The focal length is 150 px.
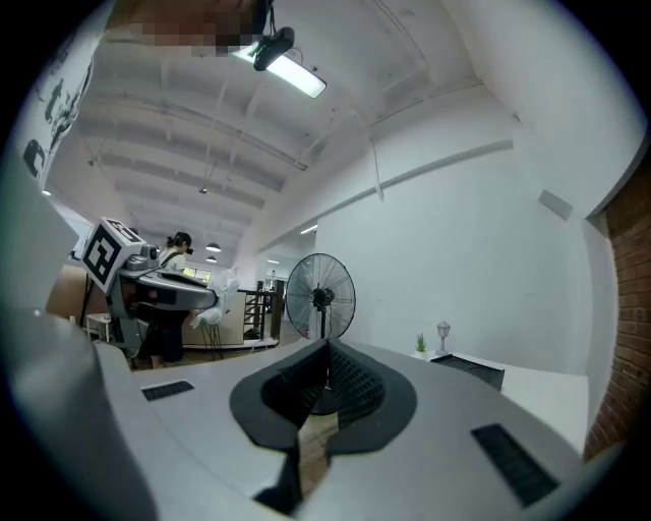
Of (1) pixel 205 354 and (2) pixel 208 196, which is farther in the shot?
(2) pixel 208 196

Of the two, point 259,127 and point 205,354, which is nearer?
point 205,354

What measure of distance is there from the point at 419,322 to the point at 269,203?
16.339 ft

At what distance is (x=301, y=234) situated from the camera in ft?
10.830

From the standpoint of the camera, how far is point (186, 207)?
13.364 ft

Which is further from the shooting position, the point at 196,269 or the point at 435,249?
the point at 196,269

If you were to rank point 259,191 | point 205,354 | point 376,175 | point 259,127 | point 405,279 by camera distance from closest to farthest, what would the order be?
point 405,279
point 376,175
point 205,354
point 259,127
point 259,191

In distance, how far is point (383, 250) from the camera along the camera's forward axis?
4.736 ft

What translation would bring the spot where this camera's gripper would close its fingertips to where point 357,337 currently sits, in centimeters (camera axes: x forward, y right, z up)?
(134.3, 32.9, -73.9)

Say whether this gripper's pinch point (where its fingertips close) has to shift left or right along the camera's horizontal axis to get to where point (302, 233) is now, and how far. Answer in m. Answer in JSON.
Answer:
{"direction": "left", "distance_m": 0.491}

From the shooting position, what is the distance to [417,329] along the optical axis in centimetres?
105.1

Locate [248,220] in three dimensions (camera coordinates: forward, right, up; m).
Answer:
(5.690, -3.102, 1.583)

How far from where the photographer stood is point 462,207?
37.18 inches

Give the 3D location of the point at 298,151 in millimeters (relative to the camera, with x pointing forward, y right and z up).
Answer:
(2754, -564, 2239)

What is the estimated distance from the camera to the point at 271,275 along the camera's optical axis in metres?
4.746

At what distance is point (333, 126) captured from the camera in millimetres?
2048

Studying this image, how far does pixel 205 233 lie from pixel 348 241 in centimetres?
677.6

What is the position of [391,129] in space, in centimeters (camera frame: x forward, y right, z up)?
(152.7, 83.3, 166.2)

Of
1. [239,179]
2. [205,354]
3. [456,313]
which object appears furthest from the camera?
[239,179]

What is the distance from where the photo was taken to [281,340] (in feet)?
10.128

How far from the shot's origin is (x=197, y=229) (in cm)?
530.4

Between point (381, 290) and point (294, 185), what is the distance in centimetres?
310.2

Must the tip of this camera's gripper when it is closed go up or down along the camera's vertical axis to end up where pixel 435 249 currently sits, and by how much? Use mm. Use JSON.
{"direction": "up", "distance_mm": 132}

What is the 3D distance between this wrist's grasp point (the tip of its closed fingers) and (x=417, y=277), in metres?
1.292

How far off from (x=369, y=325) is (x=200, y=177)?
5118 millimetres

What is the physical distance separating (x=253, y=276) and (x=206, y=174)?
318.2 centimetres

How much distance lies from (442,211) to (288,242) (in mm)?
3539
